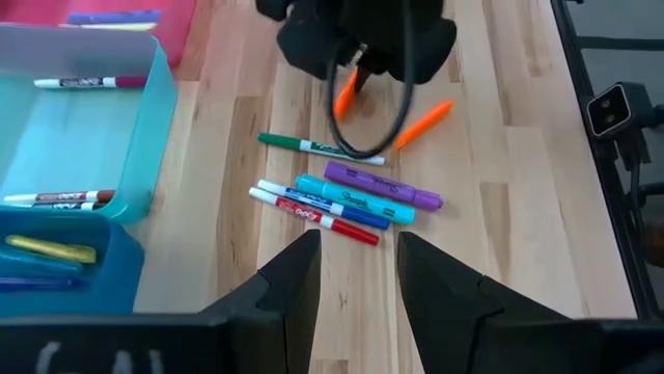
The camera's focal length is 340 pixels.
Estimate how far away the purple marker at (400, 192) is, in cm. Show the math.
Real span ≈ 12.2 cm
Endpoints: (325, 169), (442, 205)
Apparent span = √((442 - 325)² + (205 - 169)²) = 122 px
Distance = focal length × real span / apparent span = 340 × 12.2 / 122 = 34.0 cm
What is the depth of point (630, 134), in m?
0.340
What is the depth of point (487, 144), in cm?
37.2
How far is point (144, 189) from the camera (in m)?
0.323
